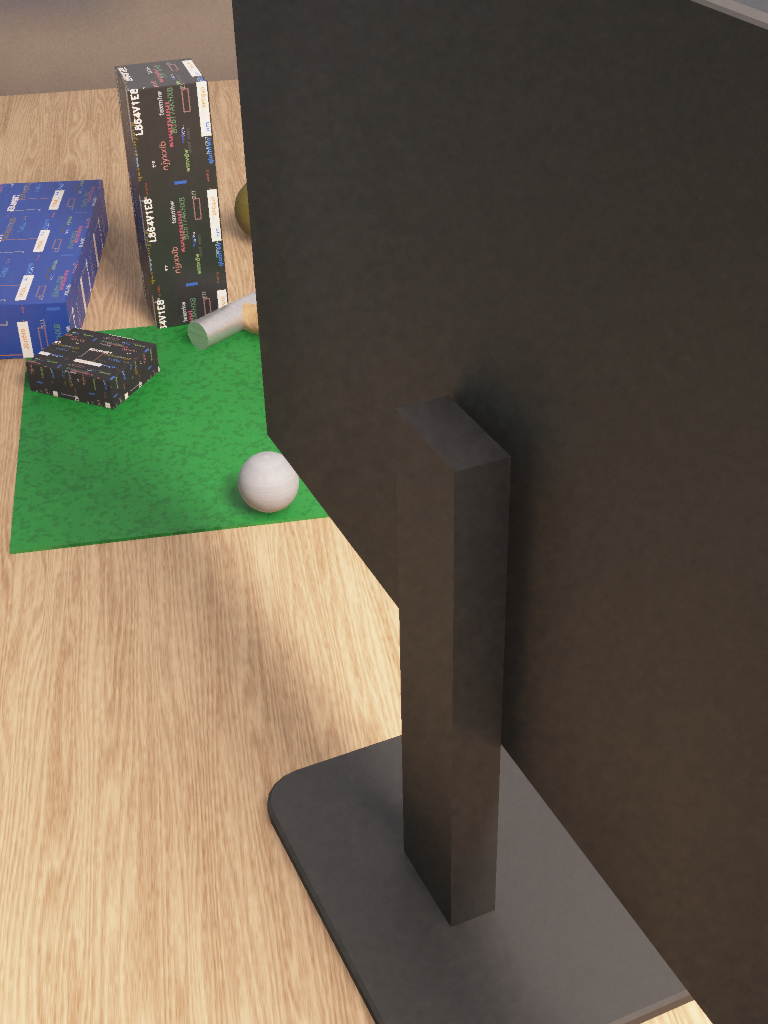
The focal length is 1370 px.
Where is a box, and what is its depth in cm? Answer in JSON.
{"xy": [173, 188], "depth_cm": 118.9}
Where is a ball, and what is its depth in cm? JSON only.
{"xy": [268, 482], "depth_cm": 97.6}
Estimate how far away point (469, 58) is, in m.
0.491
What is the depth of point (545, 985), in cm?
65.4
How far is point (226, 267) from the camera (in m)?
1.372
